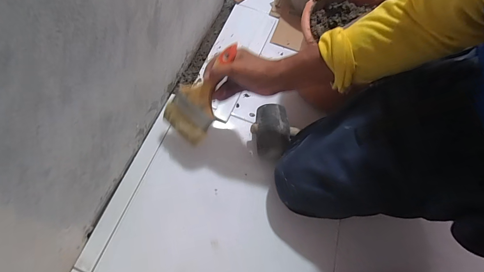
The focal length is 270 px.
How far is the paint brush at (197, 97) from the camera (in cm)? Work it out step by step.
Edge pixels: (236, 44), (178, 133)
Physical span across the line of sight ≈ 20.9 cm
Span in the image = sqrt((236 - 178)^2 + (133 - 44)^2) = 106 px
Depth = focal length * physical span / span in the image = 270 * 20.9 / 106 = 53.2 cm
